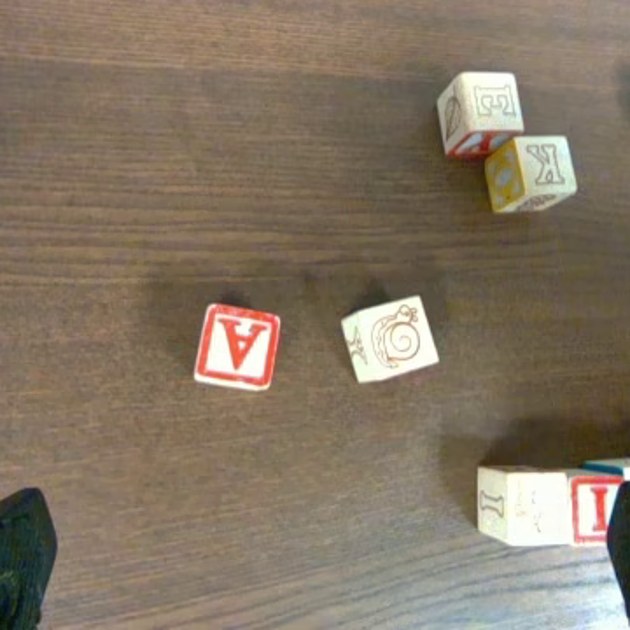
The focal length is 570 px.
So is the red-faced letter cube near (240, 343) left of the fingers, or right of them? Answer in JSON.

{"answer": "left"}

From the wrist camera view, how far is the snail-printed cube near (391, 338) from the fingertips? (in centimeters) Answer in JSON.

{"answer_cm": 15.3}

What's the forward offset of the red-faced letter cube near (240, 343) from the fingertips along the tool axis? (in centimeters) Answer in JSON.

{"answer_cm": 12.9}

